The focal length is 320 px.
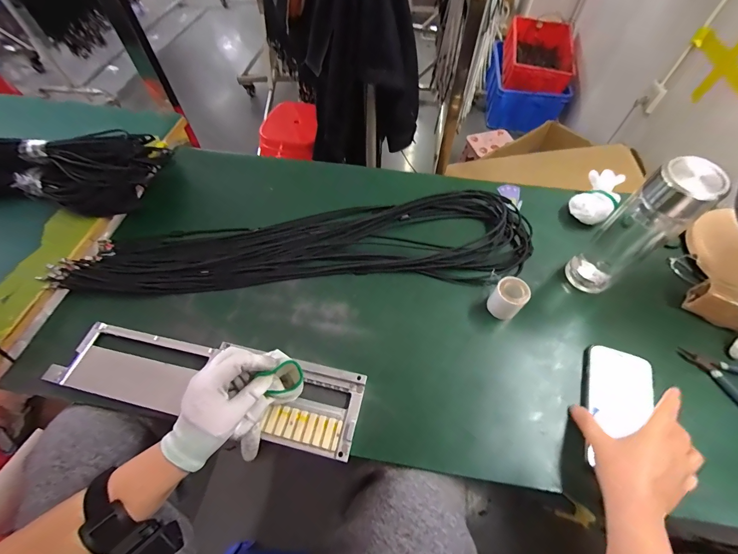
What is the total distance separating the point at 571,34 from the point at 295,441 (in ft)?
7.90

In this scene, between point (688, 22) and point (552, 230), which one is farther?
point (688, 22)

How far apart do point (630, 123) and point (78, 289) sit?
1.74 meters

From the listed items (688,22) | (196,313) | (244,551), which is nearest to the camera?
(196,313)

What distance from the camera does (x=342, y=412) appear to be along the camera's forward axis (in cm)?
40.3

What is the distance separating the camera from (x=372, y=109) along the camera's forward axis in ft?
2.81

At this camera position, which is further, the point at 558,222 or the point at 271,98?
the point at 271,98

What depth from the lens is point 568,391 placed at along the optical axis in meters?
0.43

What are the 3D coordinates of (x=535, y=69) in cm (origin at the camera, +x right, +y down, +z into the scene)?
(85.5, -106.9, 164.7)

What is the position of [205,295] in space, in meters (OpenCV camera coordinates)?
(-0.252, 0.029, 0.493)

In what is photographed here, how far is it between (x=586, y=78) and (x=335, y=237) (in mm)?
1698

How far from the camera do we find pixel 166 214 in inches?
23.21

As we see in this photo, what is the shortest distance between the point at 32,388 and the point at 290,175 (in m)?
0.54

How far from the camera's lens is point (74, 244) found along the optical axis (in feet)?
1.68

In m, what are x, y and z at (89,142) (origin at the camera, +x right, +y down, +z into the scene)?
(-0.452, -0.217, 0.517)

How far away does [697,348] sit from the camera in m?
0.47

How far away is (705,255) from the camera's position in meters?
0.51

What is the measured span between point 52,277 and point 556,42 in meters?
2.35

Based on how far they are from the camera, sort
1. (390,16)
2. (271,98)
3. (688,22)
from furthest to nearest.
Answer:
1. (271,98)
2. (688,22)
3. (390,16)

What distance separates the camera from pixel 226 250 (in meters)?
0.53

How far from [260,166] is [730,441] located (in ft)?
2.83

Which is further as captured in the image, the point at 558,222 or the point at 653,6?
the point at 653,6

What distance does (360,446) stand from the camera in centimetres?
38.2
